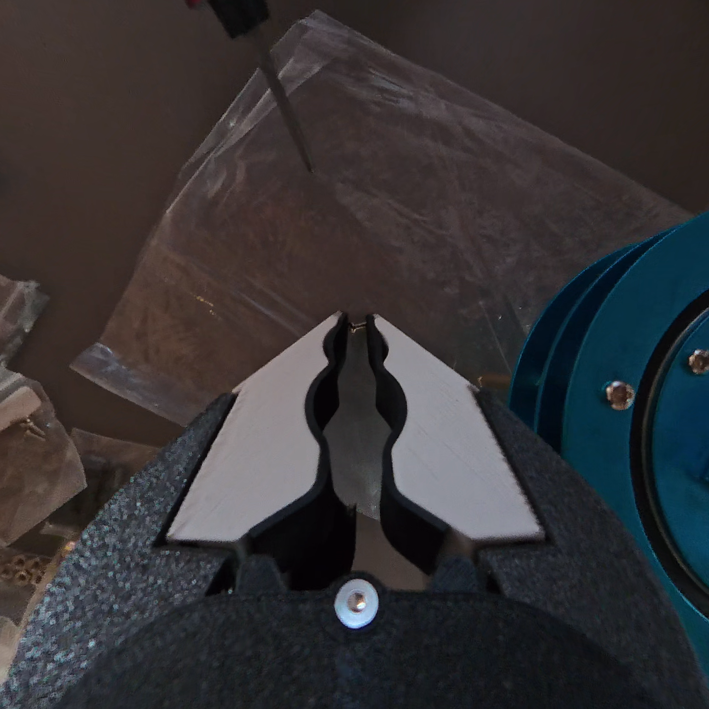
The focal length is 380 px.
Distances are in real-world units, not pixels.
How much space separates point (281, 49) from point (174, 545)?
18.2cm

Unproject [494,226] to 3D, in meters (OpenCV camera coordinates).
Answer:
(0.059, -0.054, 0.160)

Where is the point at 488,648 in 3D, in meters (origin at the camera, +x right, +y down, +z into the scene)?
(0.017, 0.036, 0.047)

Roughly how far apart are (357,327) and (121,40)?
0.482 ft

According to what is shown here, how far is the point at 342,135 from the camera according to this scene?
158 millimetres

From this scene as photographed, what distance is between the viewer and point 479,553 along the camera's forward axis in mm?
62

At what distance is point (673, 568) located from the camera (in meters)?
0.084

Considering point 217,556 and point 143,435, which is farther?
point 143,435

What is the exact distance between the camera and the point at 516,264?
0.526 feet

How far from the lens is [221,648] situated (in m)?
0.048

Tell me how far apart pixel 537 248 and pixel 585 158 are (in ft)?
0.150

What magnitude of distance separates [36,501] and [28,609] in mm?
38

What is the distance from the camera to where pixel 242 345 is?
15.3 cm

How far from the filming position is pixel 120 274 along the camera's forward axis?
0.496ft

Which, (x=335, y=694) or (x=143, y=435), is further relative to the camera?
(x=143, y=435)

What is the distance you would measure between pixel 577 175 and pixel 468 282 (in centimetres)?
6.8

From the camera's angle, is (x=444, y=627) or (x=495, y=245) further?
(x=495, y=245)

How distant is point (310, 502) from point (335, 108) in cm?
15.6

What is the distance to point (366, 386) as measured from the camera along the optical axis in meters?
0.155

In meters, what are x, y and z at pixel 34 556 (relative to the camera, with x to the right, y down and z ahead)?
(-0.117, 0.074, 0.144)

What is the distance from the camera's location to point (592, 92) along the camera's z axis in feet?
0.538
